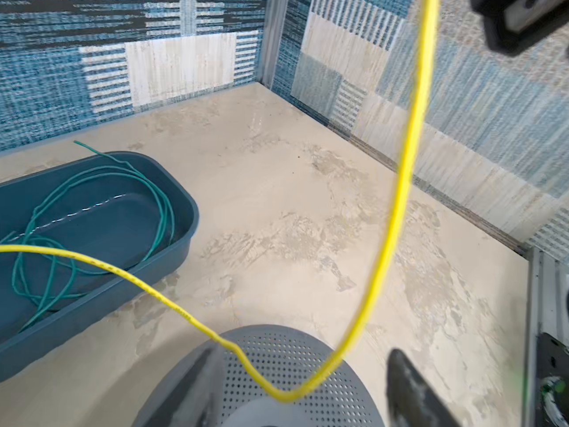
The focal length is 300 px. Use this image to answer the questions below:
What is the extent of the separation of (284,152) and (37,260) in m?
0.40

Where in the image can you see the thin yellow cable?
(402, 179)

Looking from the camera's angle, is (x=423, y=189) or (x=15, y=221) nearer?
(x=15, y=221)

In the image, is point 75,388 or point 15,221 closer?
point 75,388

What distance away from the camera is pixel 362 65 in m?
0.63

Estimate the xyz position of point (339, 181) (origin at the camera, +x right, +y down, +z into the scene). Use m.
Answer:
(0.106, -0.060, 0.564)

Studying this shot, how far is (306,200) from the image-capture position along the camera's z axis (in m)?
0.51

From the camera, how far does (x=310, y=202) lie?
0.51 meters

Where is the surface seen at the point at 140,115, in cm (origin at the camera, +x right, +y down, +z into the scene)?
(-27.5, -17.9, 58.4)

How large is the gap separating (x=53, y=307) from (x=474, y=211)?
71.4 cm

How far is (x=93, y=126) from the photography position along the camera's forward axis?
1.713 ft

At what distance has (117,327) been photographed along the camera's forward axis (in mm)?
321

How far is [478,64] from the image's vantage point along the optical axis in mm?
491

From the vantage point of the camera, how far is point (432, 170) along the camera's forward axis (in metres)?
0.63

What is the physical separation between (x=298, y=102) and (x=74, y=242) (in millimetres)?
596

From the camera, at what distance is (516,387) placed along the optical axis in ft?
1.22

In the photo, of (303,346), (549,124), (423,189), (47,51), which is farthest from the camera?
(423,189)

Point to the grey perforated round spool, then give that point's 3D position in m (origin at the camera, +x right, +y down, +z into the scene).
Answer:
[338,413], at (0.045, 0.152, 0.248)

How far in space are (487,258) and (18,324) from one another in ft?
2.14
